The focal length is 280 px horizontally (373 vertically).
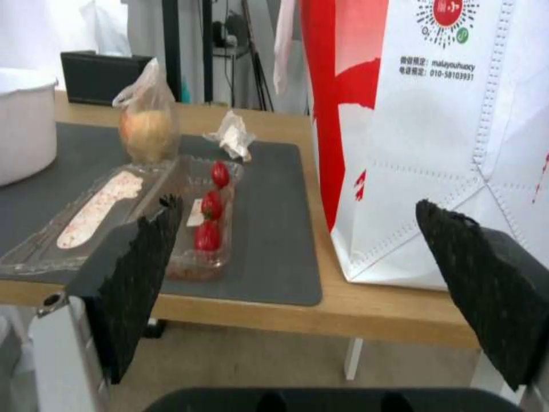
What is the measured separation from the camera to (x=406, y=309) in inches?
10.93

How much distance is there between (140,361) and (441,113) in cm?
121.9

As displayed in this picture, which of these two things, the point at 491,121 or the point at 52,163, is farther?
the point at 52,163

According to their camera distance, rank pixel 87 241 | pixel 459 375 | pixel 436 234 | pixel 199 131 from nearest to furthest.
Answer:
pixel 436 234 < pixel 87 241 < pixel 199 131 < pixel 459 375

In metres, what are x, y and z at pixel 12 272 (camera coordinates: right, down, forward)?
(-0.260, 0.050, 0.272)

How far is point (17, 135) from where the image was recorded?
38.7 cm

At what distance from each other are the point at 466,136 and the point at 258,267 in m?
0.221

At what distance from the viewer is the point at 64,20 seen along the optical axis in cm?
80.4

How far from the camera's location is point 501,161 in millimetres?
239

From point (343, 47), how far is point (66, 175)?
427mm

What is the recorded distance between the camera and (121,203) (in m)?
0.377

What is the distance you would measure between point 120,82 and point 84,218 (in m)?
0.499

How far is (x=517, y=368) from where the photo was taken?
75 mm

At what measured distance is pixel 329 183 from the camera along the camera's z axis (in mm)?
311

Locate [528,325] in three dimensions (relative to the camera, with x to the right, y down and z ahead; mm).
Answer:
(66, 24, 72)

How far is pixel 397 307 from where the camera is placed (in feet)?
0.917

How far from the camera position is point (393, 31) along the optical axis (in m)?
0.235

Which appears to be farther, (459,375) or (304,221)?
(459,375)

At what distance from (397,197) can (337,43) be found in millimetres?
124

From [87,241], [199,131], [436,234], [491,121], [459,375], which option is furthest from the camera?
[459,375]

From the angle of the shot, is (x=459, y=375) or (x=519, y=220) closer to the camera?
(x=519, y=220)

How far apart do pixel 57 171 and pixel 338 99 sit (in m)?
0.440

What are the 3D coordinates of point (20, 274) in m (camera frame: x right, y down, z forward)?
(-0.253, 0.052, 0.272)
